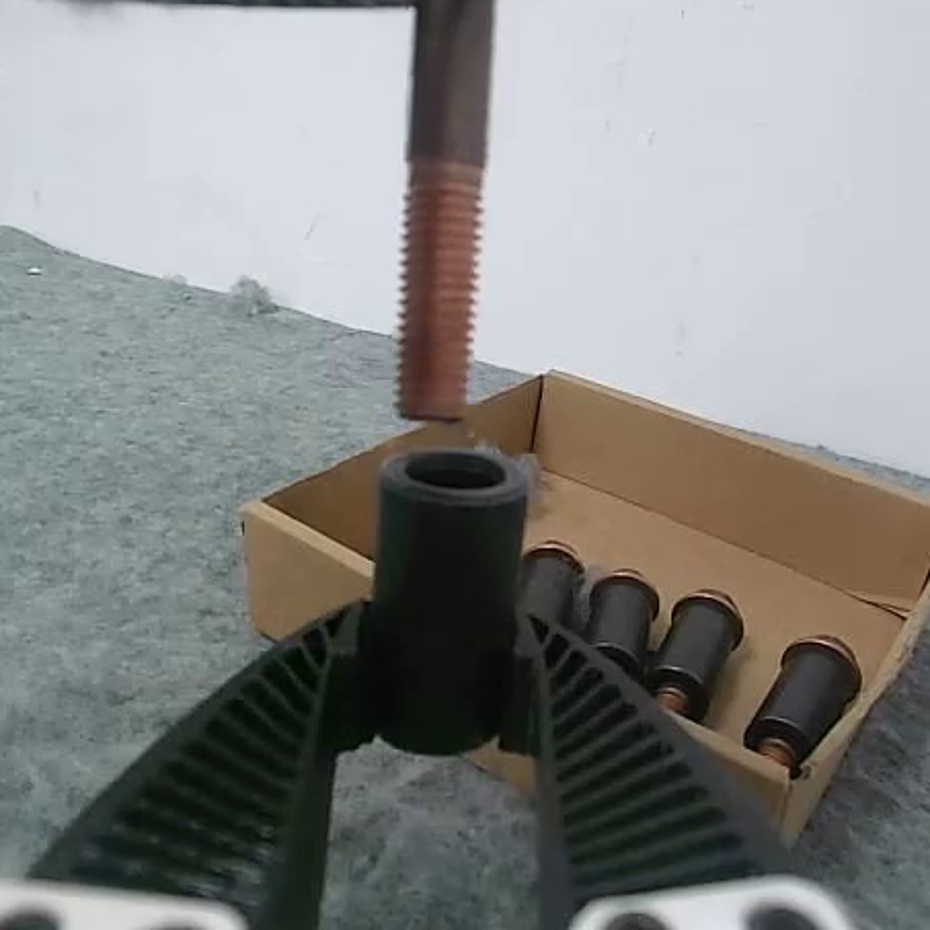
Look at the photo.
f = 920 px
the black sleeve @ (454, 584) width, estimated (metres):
0.018
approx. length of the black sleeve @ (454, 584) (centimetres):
4.0
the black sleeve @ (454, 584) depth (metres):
0.110
